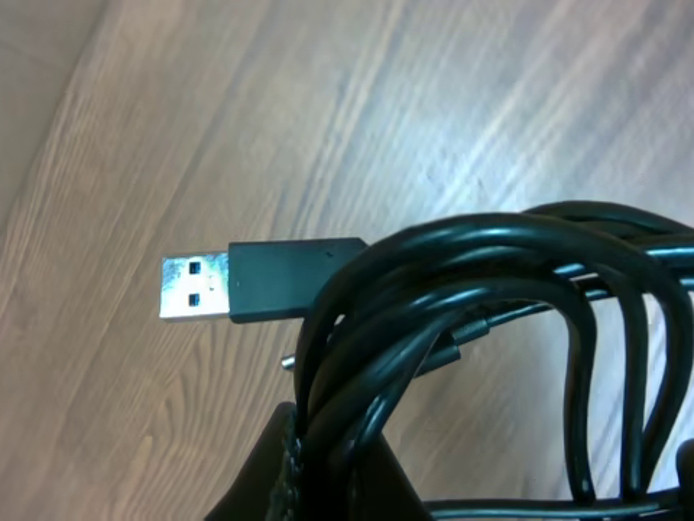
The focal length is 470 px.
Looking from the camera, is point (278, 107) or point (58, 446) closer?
point (278, 107)

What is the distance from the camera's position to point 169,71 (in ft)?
1.40

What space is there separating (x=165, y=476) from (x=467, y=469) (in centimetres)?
27.5

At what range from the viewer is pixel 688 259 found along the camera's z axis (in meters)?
0.08

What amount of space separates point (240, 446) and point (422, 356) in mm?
382

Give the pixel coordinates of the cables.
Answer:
(503, 290)

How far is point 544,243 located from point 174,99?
42.3 centimetres

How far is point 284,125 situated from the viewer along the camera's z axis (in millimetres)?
399

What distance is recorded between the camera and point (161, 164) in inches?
16.91

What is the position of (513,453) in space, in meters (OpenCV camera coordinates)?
(0.126, 0.146, 0.358)

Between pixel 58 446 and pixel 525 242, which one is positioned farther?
pixel 58 446

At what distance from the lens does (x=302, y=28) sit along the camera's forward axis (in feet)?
1.29

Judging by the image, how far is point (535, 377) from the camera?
354 millimetres

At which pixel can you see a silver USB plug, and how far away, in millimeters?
(194, 284), 82 millimeters

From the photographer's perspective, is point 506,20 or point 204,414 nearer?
point 506,20

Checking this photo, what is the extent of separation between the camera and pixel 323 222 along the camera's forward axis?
39.2 cm

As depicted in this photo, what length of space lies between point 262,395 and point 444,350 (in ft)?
1.12

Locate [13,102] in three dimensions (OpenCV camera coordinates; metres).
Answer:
(-0.309, -0.147, 0.422)

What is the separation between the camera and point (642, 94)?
0.33 metres
